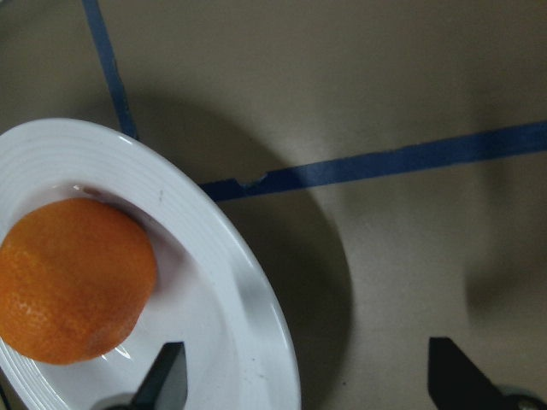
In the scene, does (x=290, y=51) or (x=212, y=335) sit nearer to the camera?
(x=290, y=51)

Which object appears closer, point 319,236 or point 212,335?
point 319,236

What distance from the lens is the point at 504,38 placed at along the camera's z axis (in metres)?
0.12

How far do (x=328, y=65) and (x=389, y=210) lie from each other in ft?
0.20

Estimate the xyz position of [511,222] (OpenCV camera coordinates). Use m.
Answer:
(0.082, 0.007, 0.139)

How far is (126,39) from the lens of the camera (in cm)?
18.4

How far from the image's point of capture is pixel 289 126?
0.535 ft

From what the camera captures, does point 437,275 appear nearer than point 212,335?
Yes

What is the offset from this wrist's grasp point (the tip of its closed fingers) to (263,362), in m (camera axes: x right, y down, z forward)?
(-0.017, 0.007, 0.005)

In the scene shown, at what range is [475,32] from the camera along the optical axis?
5.02 inches

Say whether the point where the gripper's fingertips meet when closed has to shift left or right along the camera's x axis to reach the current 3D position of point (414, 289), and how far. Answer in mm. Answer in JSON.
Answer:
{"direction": "right", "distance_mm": 44}

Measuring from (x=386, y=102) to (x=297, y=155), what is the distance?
4.1 centimetres

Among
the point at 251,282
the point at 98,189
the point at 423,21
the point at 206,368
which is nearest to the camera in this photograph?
the point at 423,21

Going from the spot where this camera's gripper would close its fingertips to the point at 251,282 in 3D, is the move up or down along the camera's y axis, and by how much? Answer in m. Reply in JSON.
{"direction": "up", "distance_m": 0.029}

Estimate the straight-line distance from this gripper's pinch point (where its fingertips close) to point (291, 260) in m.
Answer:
0.04

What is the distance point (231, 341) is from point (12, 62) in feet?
0.64

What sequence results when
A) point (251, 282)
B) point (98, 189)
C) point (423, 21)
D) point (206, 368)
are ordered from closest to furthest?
point (423, 21) → point (251, 282) → point (98, 189) → point (206, 368)

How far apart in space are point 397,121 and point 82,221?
5.59 inches

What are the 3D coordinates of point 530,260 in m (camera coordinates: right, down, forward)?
(0.090, 0.021, 0.140)

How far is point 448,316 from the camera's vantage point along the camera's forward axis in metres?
0.16

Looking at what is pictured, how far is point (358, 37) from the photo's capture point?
0.14 metres

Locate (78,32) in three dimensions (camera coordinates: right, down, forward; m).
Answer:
(-0.099, -0.084, 0.194)

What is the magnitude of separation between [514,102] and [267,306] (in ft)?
0.37

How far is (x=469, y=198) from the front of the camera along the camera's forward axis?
0.14 m

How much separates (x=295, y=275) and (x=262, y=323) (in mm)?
32

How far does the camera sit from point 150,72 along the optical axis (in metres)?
0.18

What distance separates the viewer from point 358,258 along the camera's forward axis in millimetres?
167
